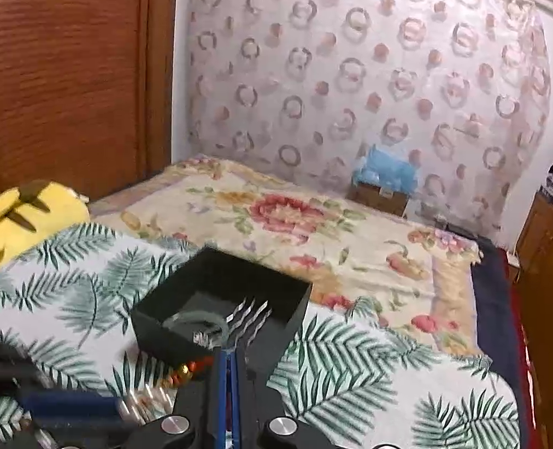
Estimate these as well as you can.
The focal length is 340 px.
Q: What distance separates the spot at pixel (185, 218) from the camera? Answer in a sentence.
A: The photo places the spot at pixel (185, 218) at a depth of 109.6 cm.
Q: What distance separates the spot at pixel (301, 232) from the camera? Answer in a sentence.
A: The photo places the spot at pixel (301, 232) at a depth of 114.3 cm.
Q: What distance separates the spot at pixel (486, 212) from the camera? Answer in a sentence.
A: The photo places the spot at pixel (486, 212) at a depth of 180.7 cm.
